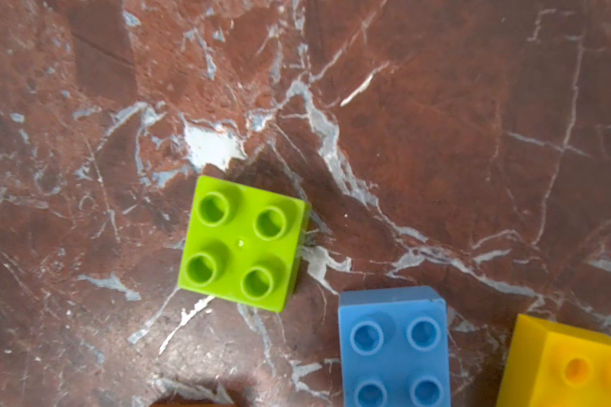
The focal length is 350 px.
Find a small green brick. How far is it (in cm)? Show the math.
Pixel: (247, 224)
Edge pixels: (187, 230), (298, 257)
Size in pixels = √((298 - 187)² + (257 - 230)²) = 114 px
Real size ≈ 3.3 cm
Depth = focal length · real size / size in pixels = 350 · 3.3 / 114 = 10.1 cm
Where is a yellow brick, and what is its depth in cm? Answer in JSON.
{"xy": [573, 388], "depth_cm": 10.4}
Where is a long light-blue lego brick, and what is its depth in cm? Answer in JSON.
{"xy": [393, 321], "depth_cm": 10.2}
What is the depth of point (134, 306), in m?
0.122
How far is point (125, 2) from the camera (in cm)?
11.6
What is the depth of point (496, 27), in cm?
11.6
